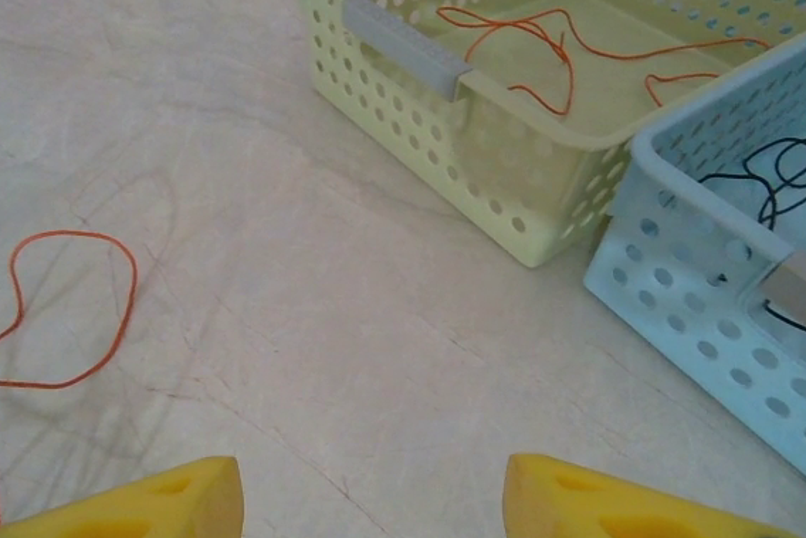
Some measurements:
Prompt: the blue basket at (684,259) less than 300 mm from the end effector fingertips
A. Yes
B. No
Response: A. Yes

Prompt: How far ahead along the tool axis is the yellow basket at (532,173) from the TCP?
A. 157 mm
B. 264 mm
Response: A. 157 mm

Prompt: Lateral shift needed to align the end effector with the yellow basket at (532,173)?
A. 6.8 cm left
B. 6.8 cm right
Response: B. 6.8 cm right

